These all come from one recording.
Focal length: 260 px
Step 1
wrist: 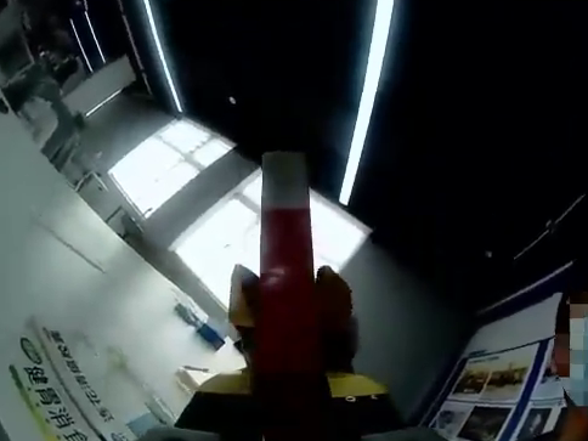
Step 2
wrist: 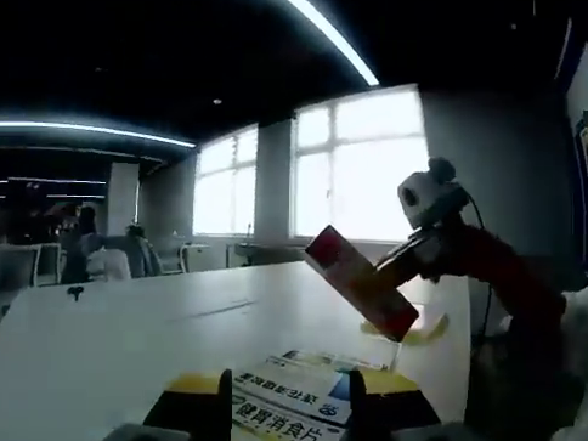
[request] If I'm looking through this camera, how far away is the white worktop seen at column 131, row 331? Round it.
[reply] Estimated at 0.42 meters.
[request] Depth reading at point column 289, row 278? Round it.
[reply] Estimated at 1.15 meters.
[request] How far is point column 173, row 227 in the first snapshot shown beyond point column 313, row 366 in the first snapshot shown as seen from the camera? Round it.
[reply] Approximately 2.97 meters.
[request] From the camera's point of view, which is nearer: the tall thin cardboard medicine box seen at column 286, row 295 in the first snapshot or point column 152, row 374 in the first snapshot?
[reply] Looks like the tall thin cardboard medicine box seen at column 286, row 295 in the first snapshot.
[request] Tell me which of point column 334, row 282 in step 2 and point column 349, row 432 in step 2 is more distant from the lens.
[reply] Point column 334, row 282 in step 2, it's more distant.
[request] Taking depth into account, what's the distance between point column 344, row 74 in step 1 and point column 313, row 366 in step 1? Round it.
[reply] Approximately 2.58 meters.
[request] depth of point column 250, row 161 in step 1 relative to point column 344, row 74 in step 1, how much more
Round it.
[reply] Point column 250, row 161 in step 1 is farther by 1.52 meters.
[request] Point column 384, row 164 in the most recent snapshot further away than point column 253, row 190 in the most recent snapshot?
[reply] no
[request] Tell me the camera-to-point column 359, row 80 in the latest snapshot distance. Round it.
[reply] I'd estimate 2.76 meters.
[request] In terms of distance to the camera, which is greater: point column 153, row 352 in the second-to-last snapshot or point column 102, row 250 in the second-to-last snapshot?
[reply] I'd go with point column 102, row 250 in the second-to-last snapshot.
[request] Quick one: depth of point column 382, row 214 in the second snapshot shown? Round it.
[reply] 2.60 meters.
